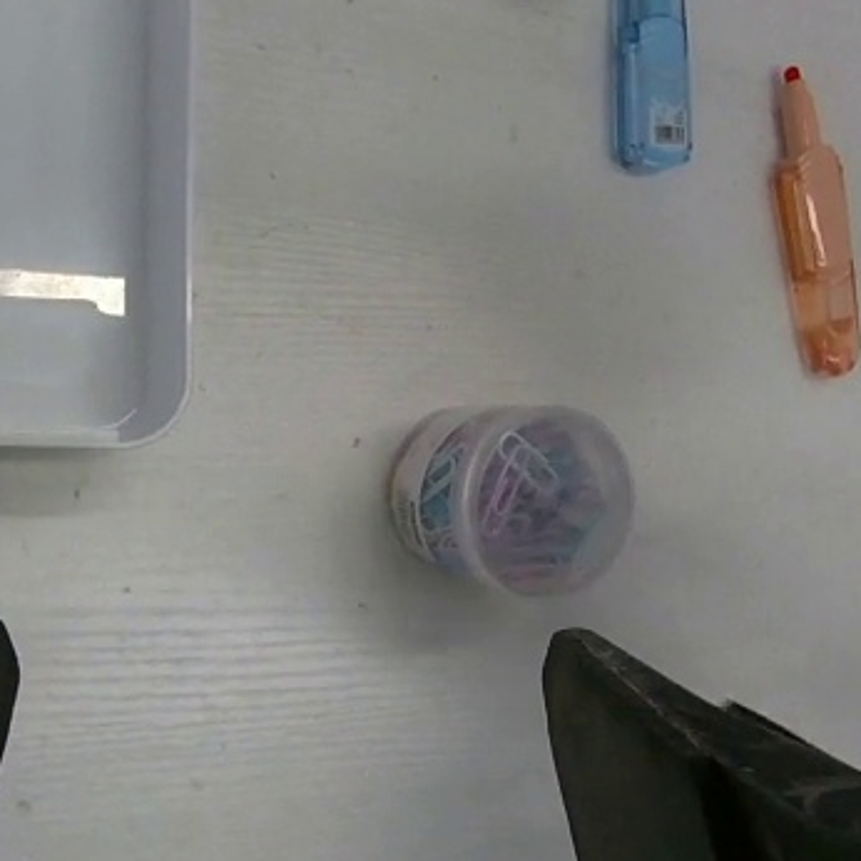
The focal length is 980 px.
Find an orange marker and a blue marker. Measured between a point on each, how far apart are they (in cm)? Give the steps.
Orange marker: pixel (812, 197), depth ≈ 36.4 cm
Blue marker: pixel (653, 103), depth ≈ 33.2 cm
Gap in the image plane ≈ 7.5 cm
Depth gap = 36.4 - 33.2 = 3.2 cm
Straight-line distance = √(gap in the image plane² + depth gap²) = √(7.5² + 3.2²) = 8.2 cm
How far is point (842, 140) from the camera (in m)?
0.38
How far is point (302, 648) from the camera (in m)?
0.32
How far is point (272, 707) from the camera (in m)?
0.32
